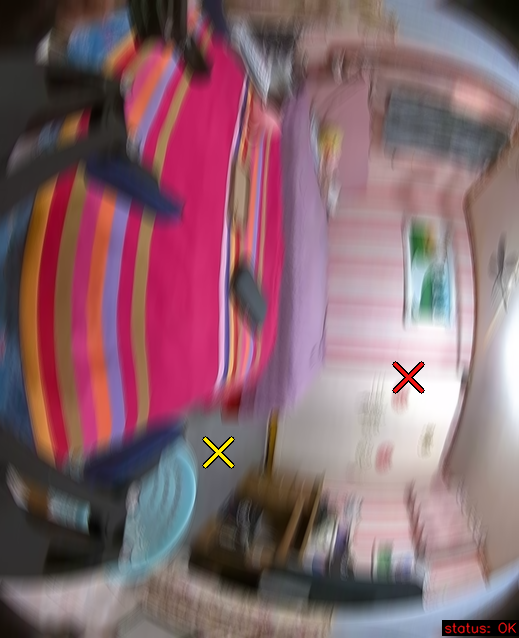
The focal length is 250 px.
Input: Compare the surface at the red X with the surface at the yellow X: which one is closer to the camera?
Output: The surface at the yellow X.
